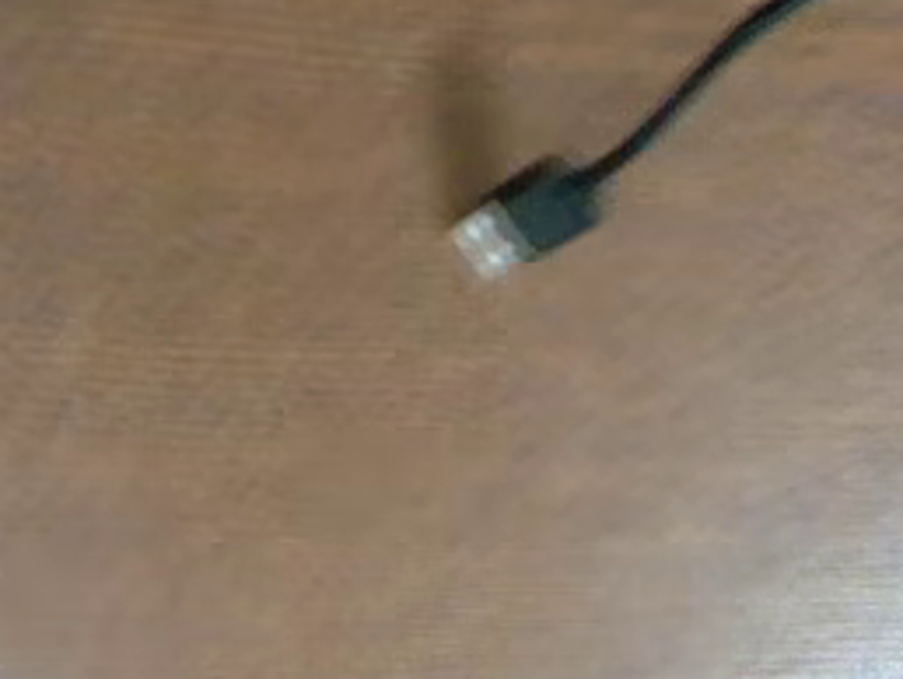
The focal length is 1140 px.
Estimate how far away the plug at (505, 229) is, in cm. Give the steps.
Real size: about 2.7 cm
Edges: (462, 256), (585, 182)
Apparent size = sqrt((585 - 462)^2 + (256 - 182)^2) = 144 px
Depth = focal length * real size / apparent size = 1140 * 2.7 / 144 = 21.4 cm
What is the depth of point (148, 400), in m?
0.204
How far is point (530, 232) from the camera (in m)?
0.199
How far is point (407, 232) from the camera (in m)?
0.208
